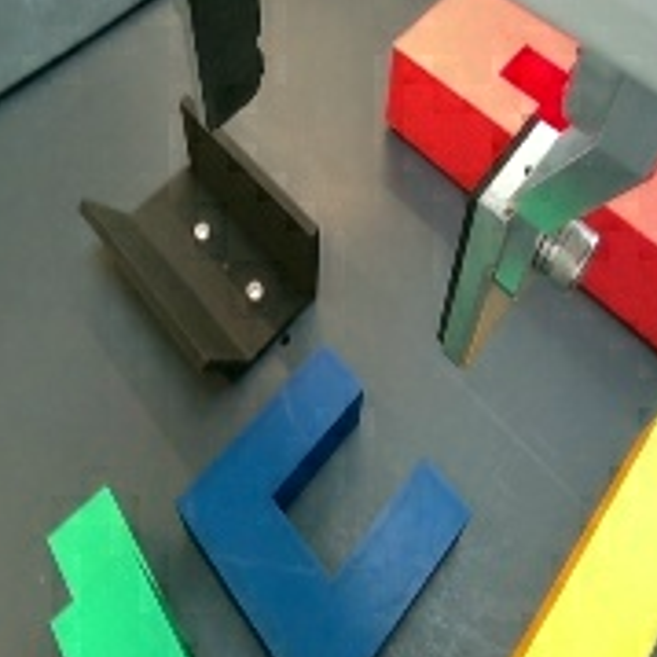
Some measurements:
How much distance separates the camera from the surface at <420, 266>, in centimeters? 37.0 cm
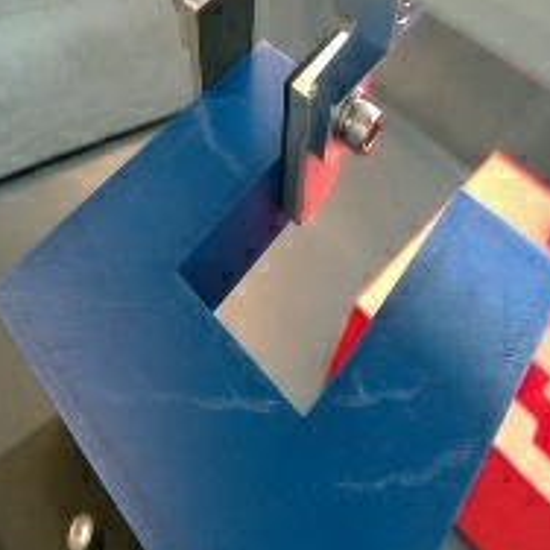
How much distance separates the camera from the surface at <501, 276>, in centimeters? 11.8 cm
